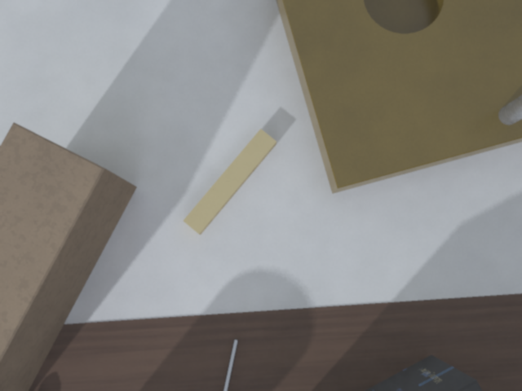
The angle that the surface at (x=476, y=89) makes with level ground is 0°.
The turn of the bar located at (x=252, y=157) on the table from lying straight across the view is 50°.
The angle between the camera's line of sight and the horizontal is 83°.
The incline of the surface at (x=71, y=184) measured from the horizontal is 0°.
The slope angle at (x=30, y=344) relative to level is 90°.
